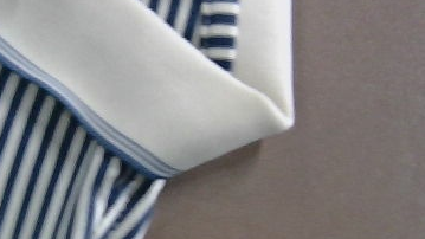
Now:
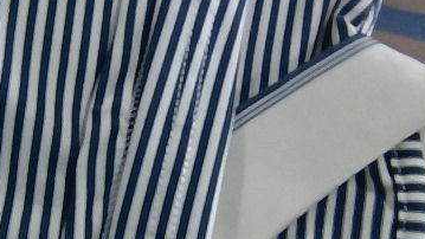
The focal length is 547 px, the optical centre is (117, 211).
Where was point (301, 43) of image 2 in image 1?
out of view
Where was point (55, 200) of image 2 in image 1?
out of view
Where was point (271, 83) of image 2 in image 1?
out of view
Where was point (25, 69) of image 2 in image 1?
out of view
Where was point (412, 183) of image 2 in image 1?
out of view
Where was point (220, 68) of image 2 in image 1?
out of view
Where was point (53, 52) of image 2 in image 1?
out of view
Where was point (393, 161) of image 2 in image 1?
out of view
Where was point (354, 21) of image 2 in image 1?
out of view
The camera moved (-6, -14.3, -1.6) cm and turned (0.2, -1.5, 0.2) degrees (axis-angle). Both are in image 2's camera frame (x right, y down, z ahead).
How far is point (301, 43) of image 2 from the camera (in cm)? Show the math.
Match in image 1: out of view, so can't triangulate
Depth ≈ 19.1 cm
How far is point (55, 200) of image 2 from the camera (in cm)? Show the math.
Match in image 1: out of view, so can't triangulate
Depth ≈ 17.8 cm
